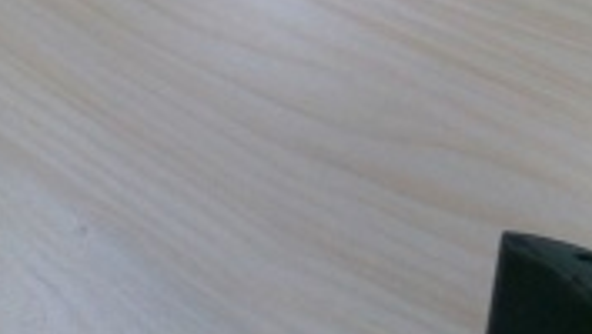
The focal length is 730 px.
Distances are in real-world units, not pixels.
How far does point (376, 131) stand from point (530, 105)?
0.050m

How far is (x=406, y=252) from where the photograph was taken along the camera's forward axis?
0.686 feet

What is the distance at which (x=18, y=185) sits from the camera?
0.697ft

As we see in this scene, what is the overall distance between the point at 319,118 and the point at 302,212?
1.44 inches

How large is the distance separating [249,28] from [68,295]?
0.118 meters

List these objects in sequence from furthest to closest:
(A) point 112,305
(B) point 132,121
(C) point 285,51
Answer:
(C) point 285,51 > (B) point 132,121 > (A) point 112,305

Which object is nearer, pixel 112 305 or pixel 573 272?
pixel 573 272

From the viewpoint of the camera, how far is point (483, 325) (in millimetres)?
197

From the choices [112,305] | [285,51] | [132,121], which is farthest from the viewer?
[285,51]

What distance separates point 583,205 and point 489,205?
0.026m

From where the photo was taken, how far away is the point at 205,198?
215mm

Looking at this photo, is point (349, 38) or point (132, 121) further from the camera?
point (349, 38)

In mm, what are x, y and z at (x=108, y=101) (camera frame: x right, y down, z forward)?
(-62, -22, 236)

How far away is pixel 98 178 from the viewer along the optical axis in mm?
216

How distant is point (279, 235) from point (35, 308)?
0.234 feet

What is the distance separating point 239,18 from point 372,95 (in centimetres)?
5.7

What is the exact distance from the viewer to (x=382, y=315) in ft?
0.644

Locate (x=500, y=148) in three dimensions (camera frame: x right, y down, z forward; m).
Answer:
(0.060, -0.005, 0.235)

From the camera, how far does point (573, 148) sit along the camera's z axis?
237 millimetres

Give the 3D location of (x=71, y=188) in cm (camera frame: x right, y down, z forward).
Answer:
(-6.8, 0.6, 21.3)

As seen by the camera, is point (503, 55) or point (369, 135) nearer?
point (369, 135)

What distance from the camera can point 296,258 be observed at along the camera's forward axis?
20.5cm

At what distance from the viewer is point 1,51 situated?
0.808ft
